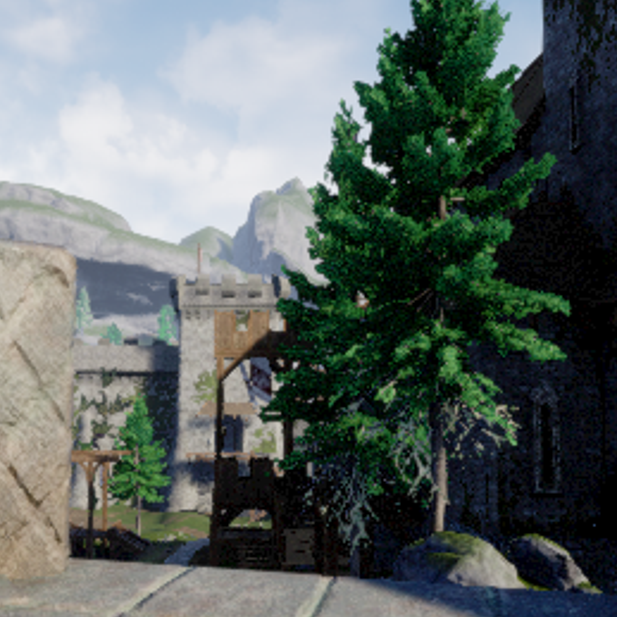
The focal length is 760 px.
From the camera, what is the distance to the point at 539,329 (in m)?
19.9

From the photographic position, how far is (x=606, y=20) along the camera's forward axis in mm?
20222

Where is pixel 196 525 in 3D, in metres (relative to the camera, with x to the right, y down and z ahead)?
(-9.85, 18.71, 64.14)

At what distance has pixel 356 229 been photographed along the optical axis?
48.5 feet

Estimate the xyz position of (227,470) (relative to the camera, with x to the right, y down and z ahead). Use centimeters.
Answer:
(-447, 869, 3999)

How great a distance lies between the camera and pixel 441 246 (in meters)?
14.9

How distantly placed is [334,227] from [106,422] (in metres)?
64.2

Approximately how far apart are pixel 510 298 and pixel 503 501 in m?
7.17

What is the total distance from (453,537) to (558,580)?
2.23 m

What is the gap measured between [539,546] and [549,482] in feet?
13.1

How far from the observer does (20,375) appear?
7.19ft

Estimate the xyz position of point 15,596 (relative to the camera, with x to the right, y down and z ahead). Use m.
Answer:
(-0.76, 0.75, 1.88)

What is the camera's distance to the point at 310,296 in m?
21.0

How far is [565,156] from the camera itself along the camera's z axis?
22.4 metres

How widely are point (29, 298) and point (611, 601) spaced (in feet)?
6.04

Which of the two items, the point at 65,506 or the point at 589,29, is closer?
the point at 65,506

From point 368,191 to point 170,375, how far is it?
62988 millimetres

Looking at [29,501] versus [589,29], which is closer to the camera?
[29,501]

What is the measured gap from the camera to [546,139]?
23700 millimetres

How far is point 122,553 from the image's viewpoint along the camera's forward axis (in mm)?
50838
